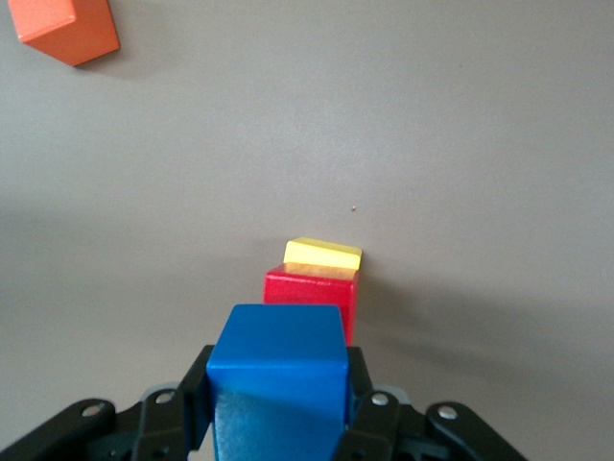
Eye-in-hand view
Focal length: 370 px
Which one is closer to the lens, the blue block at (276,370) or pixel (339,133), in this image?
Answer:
The blue block at (276,370).
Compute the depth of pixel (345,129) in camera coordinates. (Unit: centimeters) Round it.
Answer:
Roughly 28 cm.
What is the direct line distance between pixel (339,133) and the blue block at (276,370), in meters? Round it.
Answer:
Roughly 0.20 m.
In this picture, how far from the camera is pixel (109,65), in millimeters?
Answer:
Roughly 309 mm.
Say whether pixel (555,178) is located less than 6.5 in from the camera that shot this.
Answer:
No.
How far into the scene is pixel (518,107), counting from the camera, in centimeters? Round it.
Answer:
Roughly 26 cm.
